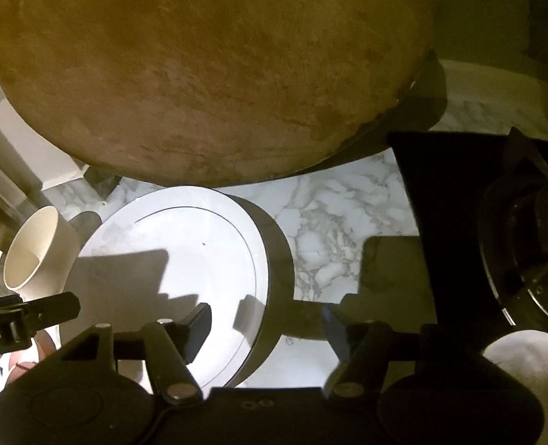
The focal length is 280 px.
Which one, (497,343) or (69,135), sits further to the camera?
(69,135)

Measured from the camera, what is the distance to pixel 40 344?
0.695 ft

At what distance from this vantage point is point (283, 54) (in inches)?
6.68

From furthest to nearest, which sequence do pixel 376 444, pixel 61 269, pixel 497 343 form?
pixel 61 269 → pixel 497 343 → pixel 376 444

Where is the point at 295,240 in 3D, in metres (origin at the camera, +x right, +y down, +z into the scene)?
(0.018, 0.015, 0.239)

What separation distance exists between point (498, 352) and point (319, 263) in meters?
0.156

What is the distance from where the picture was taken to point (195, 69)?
17.9 cm

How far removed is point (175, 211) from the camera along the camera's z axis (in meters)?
0.249

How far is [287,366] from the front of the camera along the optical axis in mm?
181

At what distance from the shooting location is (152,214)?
0.253m

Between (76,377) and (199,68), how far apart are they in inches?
7.77

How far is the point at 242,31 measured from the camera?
155 mm

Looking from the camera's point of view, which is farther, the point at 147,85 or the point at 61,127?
the point at 61,127

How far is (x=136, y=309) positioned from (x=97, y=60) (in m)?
0.204

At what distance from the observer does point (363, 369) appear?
0.064 m

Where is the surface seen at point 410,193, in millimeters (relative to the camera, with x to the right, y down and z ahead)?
(124, -28, 238)

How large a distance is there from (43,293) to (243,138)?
266 mm
